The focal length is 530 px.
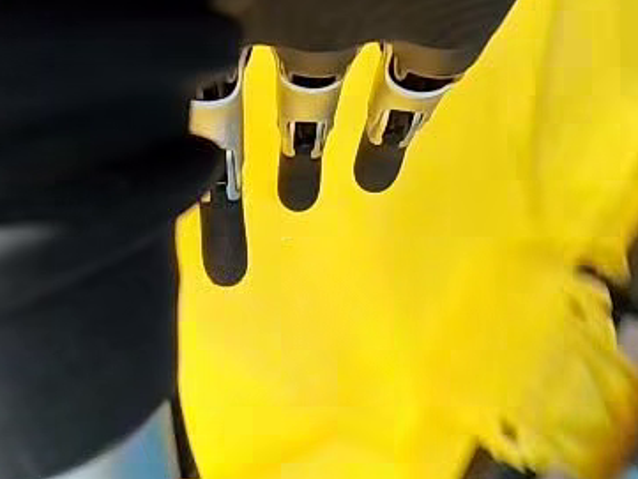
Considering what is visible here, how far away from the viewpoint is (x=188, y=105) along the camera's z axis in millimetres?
57

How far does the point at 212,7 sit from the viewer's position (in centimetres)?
5.5

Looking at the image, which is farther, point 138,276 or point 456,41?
point 456,41

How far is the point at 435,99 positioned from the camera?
118 millimetres

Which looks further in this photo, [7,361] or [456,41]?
[456,41]

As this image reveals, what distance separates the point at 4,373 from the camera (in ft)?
0.16

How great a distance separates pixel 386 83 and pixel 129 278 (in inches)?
3.16

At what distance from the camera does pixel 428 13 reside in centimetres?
7.5

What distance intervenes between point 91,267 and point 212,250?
0.356 ft

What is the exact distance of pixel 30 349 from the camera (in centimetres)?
4.9

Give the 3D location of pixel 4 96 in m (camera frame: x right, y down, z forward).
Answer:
(-0.025, -0.011, 0.040)

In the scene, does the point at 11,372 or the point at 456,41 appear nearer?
the point at 11,372

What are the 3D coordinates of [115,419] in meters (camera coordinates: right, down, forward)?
(-0.022, 0.020, 0.057)

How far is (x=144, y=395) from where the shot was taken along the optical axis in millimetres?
59

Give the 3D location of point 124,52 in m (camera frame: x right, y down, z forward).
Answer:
(-0.017, -0.016, 0.045)

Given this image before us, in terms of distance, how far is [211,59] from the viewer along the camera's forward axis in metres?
0.06

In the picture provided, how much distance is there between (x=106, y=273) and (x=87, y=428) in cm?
1.7

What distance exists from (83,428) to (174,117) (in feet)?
0.11

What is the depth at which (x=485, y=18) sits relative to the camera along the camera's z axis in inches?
3.15

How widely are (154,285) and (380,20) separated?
4.8cm
